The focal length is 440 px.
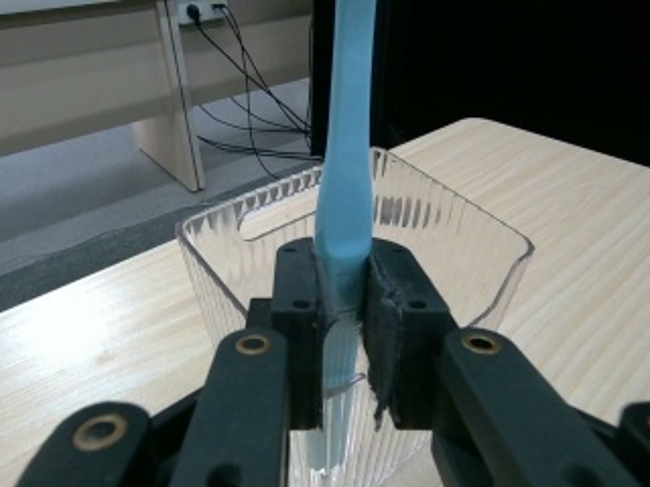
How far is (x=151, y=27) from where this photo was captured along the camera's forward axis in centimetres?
115.4

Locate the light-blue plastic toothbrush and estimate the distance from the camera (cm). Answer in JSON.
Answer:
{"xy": [344, 153], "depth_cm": 8.7}

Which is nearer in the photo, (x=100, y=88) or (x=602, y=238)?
(x=602, y=238)

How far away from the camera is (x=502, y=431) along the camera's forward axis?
54mm

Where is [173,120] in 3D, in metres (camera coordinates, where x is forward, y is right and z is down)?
(1.373, -0.483, -0.392)

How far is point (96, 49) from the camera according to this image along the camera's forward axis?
1.094 m

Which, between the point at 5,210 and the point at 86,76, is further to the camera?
the point at 5,210

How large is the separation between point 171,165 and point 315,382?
5.223 feet

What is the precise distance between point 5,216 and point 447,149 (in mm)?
1497

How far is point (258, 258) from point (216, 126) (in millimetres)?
1781

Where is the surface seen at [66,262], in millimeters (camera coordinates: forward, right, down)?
(1206, -736, 55)

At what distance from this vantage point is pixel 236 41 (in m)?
1.336

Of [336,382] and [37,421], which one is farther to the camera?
[37,421]

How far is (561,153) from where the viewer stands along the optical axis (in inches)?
18.44

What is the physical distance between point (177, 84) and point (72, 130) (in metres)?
0.320

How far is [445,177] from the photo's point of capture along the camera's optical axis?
42.8cm

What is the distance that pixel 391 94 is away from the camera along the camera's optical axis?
1257mm

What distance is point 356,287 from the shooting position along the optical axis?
0.307 feet
